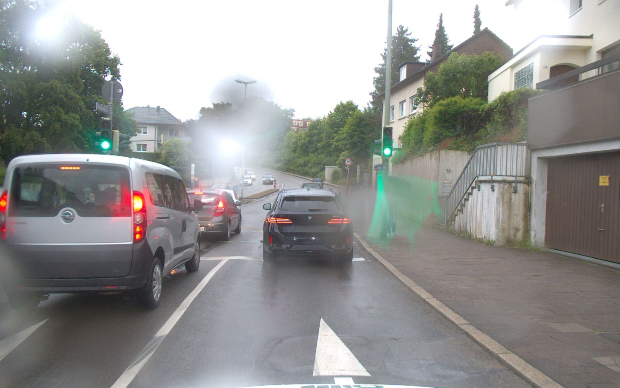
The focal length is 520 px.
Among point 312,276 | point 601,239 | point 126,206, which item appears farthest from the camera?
point 601,239

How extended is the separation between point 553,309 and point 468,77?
17260 millimetres

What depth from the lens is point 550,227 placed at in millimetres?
12945

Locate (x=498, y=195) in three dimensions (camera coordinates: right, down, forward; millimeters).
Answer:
(4716, 111, 13407)

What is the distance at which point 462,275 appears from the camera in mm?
9155

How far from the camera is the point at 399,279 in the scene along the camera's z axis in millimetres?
8964

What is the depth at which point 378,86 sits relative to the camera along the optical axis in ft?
214

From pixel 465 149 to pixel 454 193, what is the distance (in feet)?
8.54

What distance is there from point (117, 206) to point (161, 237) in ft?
2.51

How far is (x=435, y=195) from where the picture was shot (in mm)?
19482

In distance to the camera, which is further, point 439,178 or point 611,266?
point 439,178

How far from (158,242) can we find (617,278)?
24.0ft

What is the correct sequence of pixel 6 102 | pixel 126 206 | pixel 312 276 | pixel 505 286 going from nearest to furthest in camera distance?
1. pixel 126 206
2. pixel 505 286
3. pixel 312 276
4. pixel 6 102

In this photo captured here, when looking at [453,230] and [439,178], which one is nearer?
[453,230]

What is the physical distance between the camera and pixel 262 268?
9655mm

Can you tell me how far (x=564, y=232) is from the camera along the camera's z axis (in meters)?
12.3

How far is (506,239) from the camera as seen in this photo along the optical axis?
1335cm

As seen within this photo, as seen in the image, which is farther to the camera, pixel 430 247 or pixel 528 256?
pixel 430 247

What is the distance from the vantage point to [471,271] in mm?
9536

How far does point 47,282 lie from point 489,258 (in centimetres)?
850

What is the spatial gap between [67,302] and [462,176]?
12804mm

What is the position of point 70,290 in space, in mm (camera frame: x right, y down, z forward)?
(-2691, 1047, 5744)

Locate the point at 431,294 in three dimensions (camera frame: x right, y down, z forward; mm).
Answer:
(1669, 1415, 7471)
